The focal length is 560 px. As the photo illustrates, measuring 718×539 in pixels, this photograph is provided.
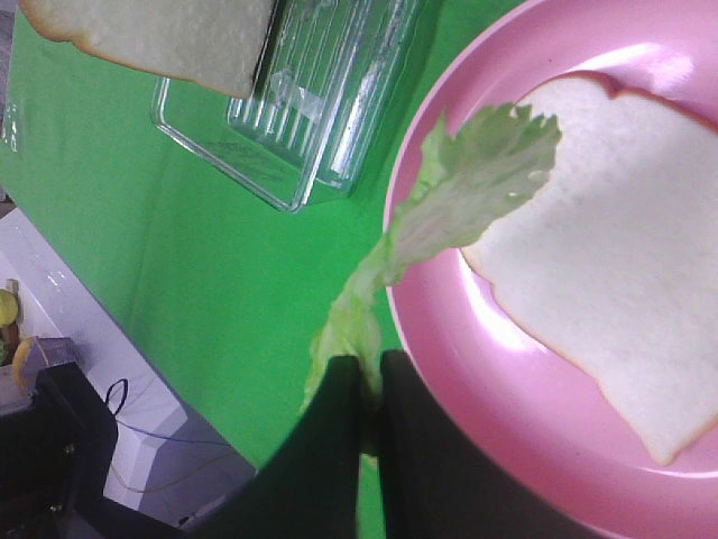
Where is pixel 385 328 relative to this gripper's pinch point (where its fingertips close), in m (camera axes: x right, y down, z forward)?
(0.015, 0.013, 0.186)

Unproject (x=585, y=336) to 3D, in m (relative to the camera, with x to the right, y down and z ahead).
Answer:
(0.087, 0.034, 0.216)

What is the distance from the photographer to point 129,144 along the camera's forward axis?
0.45 metres

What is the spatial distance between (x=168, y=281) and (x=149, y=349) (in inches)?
2.61

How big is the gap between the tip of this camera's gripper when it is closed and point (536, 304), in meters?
0.13

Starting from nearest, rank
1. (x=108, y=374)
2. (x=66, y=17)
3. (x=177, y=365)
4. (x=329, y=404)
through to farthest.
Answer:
(x=329, y=404) → (x=66, y=17) → (x=177, y=365) → (x=108, y=374)

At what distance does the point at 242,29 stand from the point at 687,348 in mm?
272

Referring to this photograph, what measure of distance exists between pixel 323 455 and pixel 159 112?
30.6 centimetres

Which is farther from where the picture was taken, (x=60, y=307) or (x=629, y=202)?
(x=60, y=307)

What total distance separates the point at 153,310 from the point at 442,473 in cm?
41.1

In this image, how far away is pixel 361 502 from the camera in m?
0.33

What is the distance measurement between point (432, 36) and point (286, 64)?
9.8 cm

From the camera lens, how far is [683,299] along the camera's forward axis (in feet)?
0.63

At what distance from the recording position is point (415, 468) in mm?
75

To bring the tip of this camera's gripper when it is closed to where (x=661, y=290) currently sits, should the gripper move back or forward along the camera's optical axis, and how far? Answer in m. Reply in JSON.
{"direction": "forward", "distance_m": 0.076}

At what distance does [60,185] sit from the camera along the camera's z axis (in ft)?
1.72

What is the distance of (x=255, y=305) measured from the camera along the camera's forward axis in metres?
0.37

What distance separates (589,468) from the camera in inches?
9.18

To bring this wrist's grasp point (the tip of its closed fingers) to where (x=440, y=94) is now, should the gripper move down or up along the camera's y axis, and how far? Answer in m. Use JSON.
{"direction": "up", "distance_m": 0.096}

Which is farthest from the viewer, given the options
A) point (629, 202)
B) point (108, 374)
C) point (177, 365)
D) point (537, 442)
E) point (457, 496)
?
point (108, 374)

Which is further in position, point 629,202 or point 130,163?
point 130,163

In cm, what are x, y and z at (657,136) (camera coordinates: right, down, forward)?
(10.3, -3.8, 19.4)

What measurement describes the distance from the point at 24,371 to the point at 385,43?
98.5 centimetres

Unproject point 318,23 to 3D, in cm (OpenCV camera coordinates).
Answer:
(-2.2, -12.6, 31.5)

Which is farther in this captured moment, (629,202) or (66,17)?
(66,17)

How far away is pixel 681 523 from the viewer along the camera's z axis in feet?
0.68

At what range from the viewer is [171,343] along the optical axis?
0.43 metres
